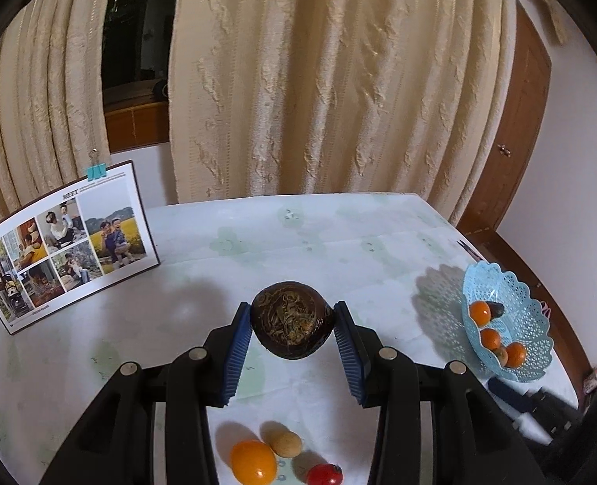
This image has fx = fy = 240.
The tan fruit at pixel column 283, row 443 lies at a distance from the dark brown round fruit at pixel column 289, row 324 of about 127 millimeters.
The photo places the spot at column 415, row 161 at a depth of 777 millimeters.
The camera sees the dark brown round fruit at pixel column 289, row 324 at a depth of 106 millimeters.
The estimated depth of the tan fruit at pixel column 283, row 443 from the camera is 141 millimeters.
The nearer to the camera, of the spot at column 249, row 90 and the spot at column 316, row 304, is the spot at column 316, row 304.
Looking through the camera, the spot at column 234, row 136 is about 515 millimeters away.
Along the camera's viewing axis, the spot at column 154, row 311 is 234 millimeters out.
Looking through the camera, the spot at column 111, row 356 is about 176 millimeters away.
